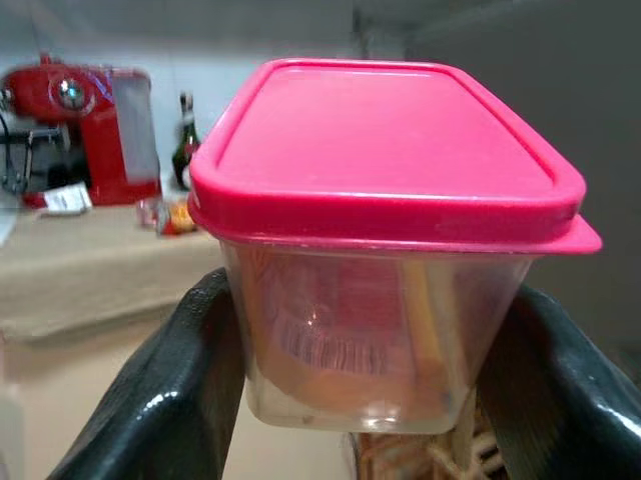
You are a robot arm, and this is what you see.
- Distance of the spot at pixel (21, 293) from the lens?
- 49.5 centimetres
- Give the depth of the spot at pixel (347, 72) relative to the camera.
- 11.3 centimetres
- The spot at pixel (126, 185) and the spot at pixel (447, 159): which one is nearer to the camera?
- the spot at pixel (447, 159)
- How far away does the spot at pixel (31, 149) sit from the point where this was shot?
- 78.6 centimetres
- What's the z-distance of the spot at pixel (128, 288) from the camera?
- 55.6 centimetres
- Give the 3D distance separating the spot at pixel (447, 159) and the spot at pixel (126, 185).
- 90.5 centimetres
